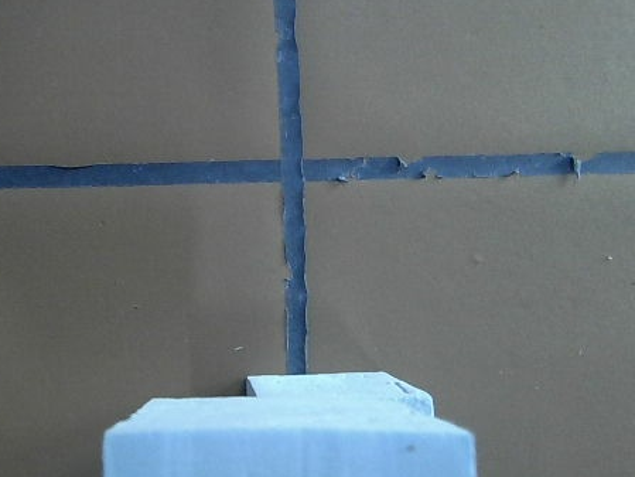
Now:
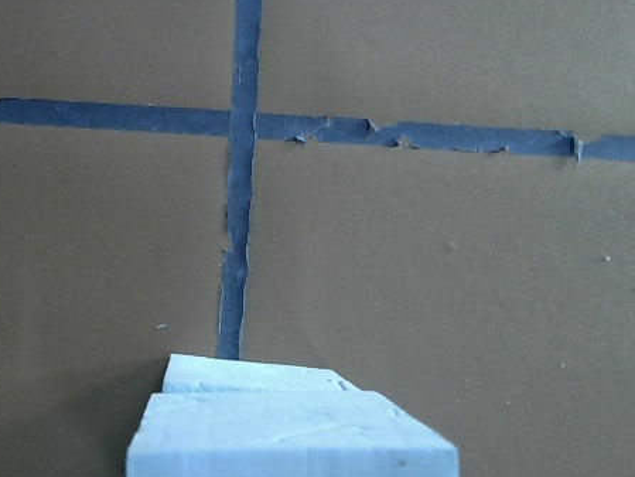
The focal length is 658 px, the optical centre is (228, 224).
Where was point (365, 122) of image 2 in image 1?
[395, 160]
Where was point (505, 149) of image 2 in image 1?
[515, 172]
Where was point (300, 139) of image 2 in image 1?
[341, 179]
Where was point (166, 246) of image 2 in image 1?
[236, 280]
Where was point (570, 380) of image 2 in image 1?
[587, 364]
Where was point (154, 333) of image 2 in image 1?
[233, 355]
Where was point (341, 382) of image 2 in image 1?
[398, 383]
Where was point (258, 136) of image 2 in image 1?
[305, 179]
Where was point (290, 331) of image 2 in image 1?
[347, 343]
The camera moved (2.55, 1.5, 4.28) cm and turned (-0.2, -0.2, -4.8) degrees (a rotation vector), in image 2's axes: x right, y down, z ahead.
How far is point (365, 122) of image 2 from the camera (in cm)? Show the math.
Match in image 1: (395, 160)
Lens distortion: small
Without the rotation = (395, 160) rotated by (0.2, 0.2, 4.8) degrees = (402, 172)
Parallax in y = 172 - 122 = 50 px
Pixels from centre = 172 - 224 = -52 px
Depth = (focal length * move down - pixels from centre * move ahead) / parallax = (658 * 1.5 - (-52) * 4.28) / 50 = (987 - (-222.56)) / 50 = 1209.56 / 50 = 24.2 cm
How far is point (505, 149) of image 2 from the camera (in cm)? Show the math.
Match in image 1: (515, 172)
Lens distortion: small
Without the rotation = (515, 172) rotated by (0.2, 0.2, 4.8) degrees = (521, 194)
Parallax in y = 194 - 149 = 45 px
Pixels from centre = 194 - 224 = -30 px
Depth = (focal length * move down - pixels from centre * move ahead) / parallax = (658 * 1.5 - (-30) * 4.28) / 45 = (987 - (-128.4)) / 45 = 1115.4 / 45 = 24.8 cm
